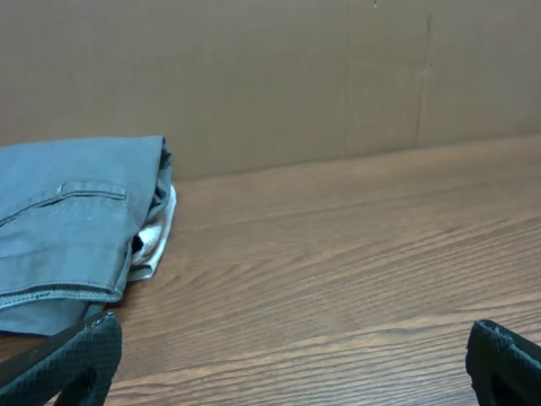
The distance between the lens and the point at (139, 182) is 40.8 centimeters.
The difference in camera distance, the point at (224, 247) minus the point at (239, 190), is -13.1 centimeters.
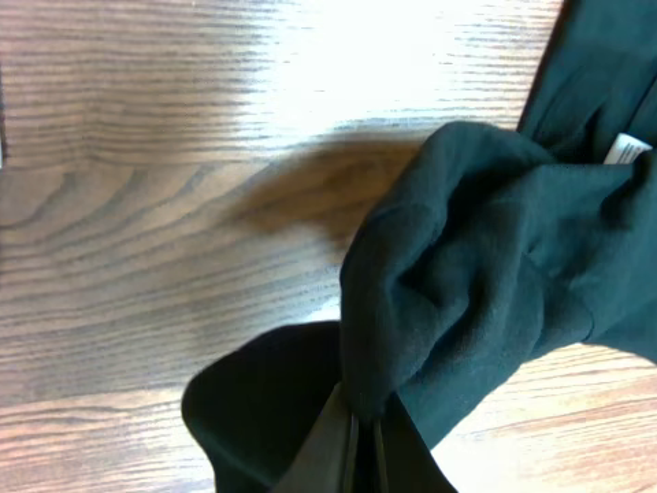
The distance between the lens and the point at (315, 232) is 24.6 centimeters.
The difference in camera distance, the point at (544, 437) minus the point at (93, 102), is 10.6 centimeters.
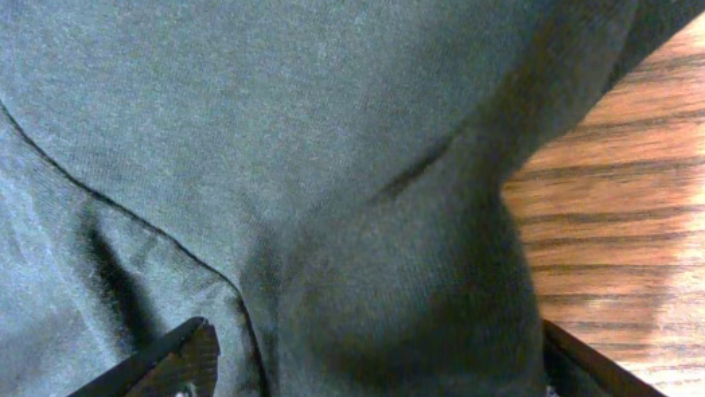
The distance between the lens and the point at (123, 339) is 11.4 centimeters.
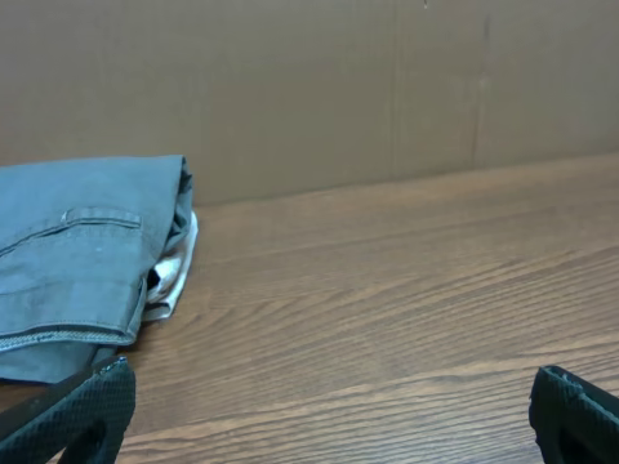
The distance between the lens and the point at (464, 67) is 59.3 centimeters.
